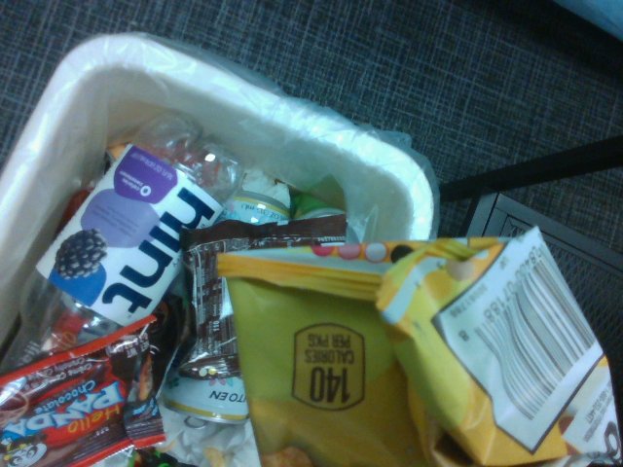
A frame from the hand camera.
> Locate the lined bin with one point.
(243,89)
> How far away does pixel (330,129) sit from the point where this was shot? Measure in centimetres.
I'd say 34.5 cm.
